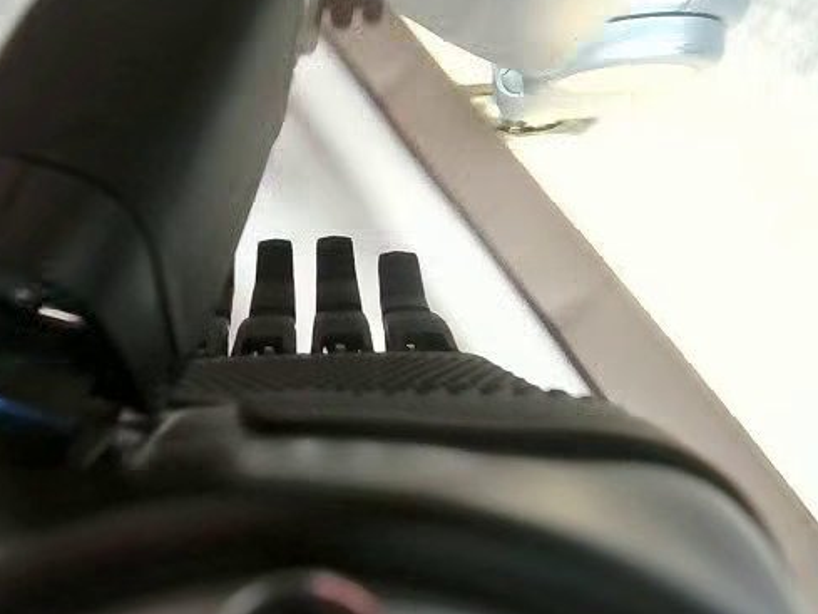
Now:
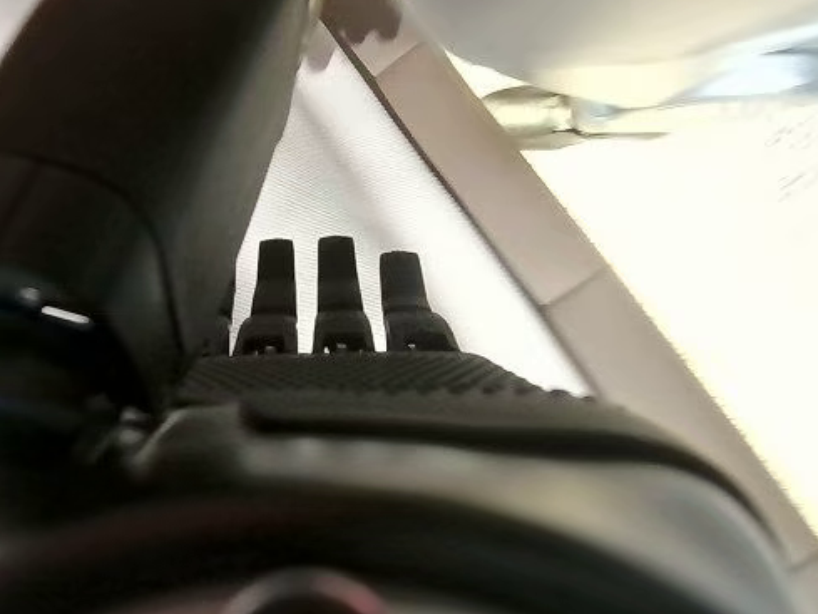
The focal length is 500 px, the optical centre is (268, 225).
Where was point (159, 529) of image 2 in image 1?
on the gripper
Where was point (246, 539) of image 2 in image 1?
on the gripper
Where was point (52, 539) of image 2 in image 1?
on the gripper
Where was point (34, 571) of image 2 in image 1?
on the gripper
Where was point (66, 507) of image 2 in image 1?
on the gripper
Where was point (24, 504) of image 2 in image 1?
on the gripper
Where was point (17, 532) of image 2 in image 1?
on the gripper
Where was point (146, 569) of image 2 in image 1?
on the gripper
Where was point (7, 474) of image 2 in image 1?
on the gripper
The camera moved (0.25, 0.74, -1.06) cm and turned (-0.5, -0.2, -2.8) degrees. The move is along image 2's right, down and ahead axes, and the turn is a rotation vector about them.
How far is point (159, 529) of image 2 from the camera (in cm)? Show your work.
Same point in image 1: it moves with the camera, so can't triangulate
Depth ≈ 4.7 cm
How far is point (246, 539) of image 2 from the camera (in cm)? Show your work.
Same point in image 1: it moves with the camera, so can't triangulate
Depth ≈ 4.7 cm
